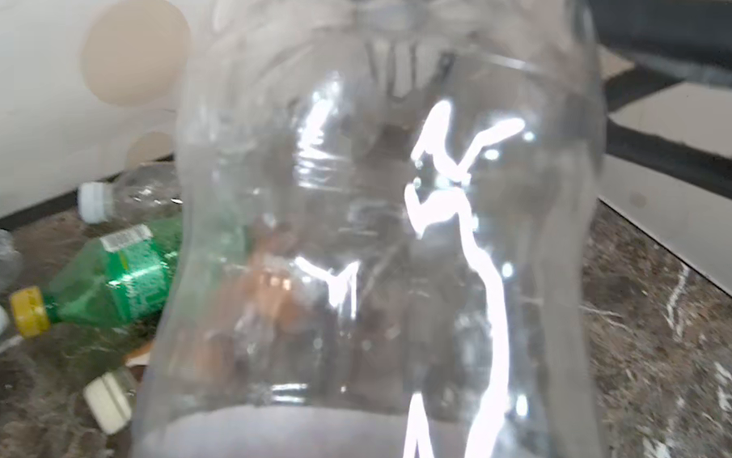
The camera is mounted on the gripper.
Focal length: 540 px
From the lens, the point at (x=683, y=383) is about 48.1 centimetres away.
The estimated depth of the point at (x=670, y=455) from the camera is 43.6 centimetres.
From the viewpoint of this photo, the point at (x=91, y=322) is 38.4 centimetres away.
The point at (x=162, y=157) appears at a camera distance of 56.3 centimetres.
